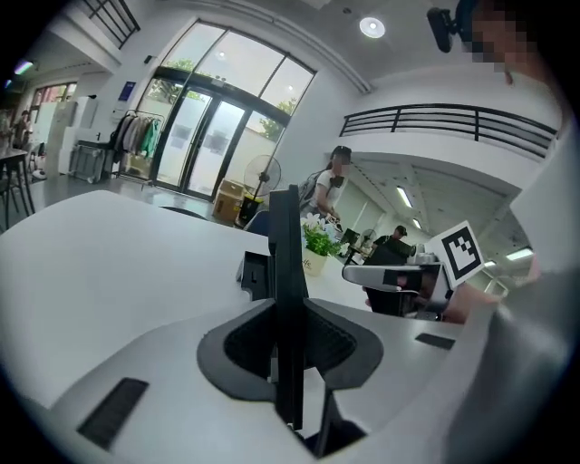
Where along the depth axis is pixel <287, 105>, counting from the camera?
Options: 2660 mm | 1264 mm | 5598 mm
2660 mm
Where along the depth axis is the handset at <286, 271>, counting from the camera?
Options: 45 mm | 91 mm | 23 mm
91 mm
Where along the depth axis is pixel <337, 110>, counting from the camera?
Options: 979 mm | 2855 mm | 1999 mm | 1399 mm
2855 mm
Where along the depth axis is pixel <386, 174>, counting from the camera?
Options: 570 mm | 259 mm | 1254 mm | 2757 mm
2757 mm
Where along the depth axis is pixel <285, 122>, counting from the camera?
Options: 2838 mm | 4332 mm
2838 mm
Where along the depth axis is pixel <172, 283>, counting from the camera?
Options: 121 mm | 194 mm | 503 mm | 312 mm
194 mm
